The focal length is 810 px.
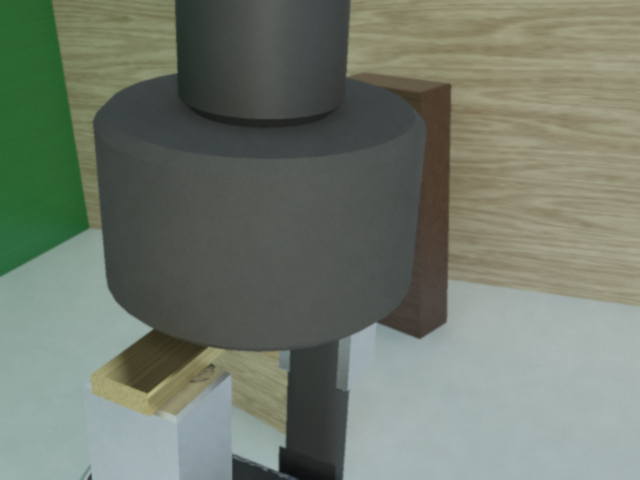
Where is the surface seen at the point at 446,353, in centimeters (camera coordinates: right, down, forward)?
(36.1, 32.4, 230.0)

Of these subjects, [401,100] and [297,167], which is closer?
[297,167]

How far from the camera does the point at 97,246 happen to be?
316.5 centimetres

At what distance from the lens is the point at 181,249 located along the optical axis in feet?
0.574

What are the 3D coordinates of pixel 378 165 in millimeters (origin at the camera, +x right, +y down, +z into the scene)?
(13, -16, 174)

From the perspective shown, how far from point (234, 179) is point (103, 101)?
306.8 cm

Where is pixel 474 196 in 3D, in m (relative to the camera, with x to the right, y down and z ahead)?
(0.498, -0.140, 2.599)

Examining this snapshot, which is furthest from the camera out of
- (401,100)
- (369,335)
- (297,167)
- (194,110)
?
(369,335)

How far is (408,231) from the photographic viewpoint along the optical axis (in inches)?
7.70

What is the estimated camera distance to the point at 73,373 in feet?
7.514

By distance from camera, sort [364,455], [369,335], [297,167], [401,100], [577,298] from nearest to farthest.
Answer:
[297,167], [401,100], [369,335], [364,455], [577,298]

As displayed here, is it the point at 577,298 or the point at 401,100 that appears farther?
the point at 577,298

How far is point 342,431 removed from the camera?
0.917 feet

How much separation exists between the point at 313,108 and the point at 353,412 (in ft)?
6.331

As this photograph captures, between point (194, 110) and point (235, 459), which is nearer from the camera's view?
point (194, 110)

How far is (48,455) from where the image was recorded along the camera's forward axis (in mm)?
1945

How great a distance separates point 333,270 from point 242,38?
5.4 centimetres

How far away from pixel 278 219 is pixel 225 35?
0.136 ft

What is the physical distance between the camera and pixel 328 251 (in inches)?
6.93

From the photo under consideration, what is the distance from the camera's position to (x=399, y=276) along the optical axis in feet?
0.649

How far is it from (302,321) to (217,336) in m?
0.019

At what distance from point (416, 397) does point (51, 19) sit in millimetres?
1981

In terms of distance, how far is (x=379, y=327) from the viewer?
8.067 ft
